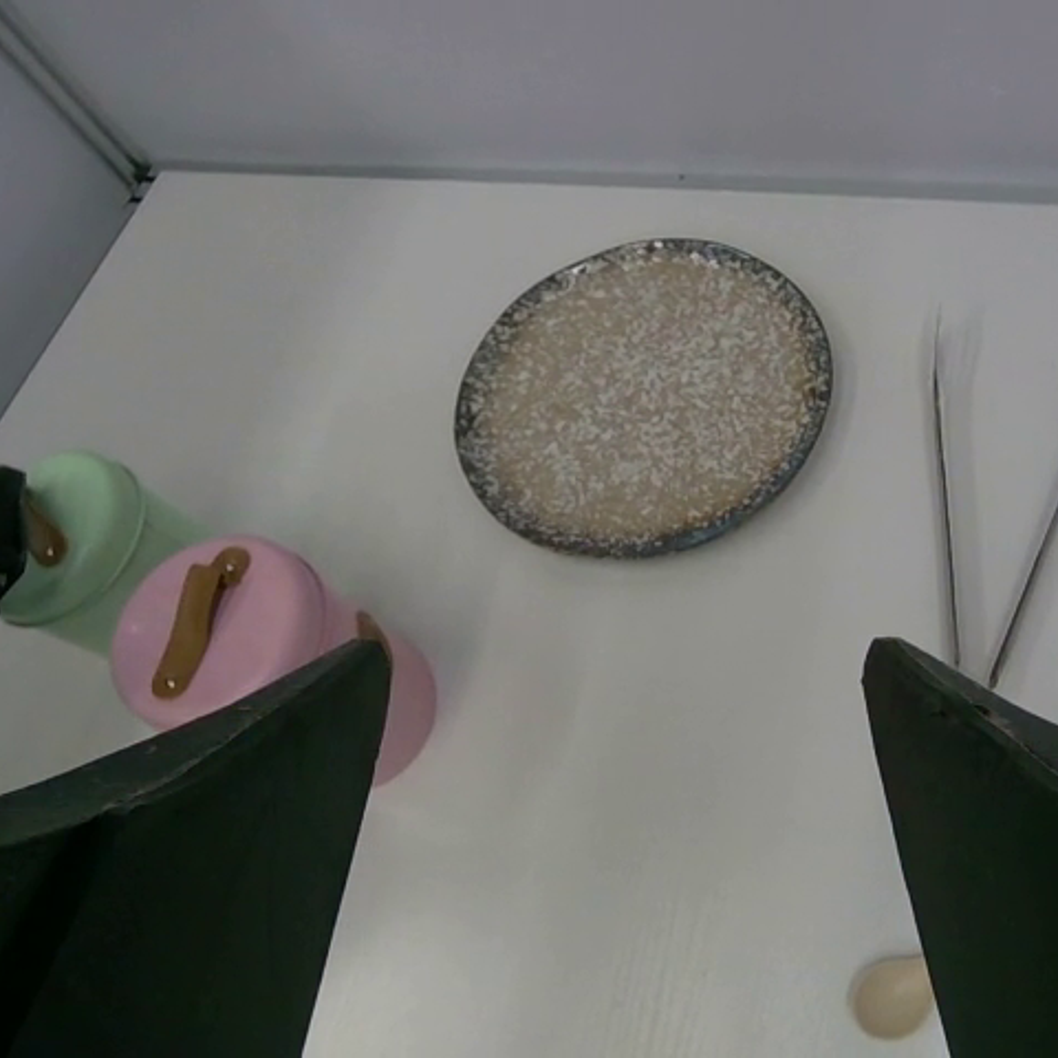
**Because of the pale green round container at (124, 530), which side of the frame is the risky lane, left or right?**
Left.

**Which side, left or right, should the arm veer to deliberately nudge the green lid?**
Left.

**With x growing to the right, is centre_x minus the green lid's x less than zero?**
No.

